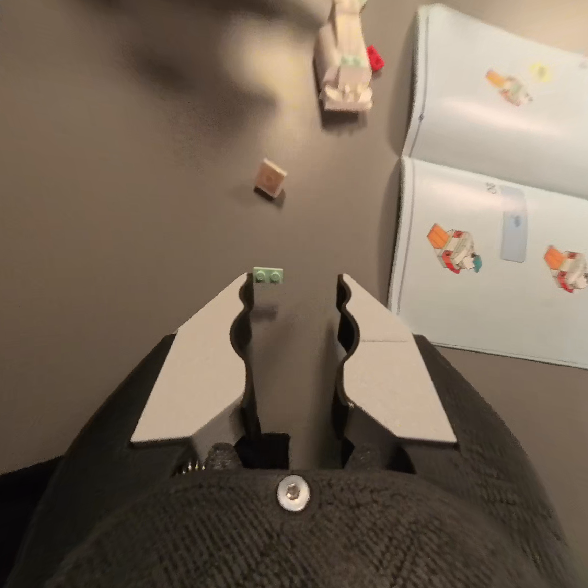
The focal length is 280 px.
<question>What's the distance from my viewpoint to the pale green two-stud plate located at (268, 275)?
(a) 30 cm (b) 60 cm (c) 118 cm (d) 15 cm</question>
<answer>d</answer>
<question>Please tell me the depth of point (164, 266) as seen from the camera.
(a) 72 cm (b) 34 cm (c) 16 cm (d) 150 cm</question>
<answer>c</answer>
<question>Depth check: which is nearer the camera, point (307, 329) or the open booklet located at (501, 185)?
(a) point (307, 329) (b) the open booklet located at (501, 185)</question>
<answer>a</answer>
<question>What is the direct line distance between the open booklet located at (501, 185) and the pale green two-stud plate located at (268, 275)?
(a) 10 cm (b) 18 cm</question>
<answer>b</answer>
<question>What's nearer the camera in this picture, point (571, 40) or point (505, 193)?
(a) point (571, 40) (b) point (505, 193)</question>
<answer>b</answer>
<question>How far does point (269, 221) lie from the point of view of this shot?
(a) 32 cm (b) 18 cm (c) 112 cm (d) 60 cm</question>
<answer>b</answer>
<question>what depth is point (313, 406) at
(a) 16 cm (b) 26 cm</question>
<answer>a</answer>
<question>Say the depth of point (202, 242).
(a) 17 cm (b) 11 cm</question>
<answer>a</answer>
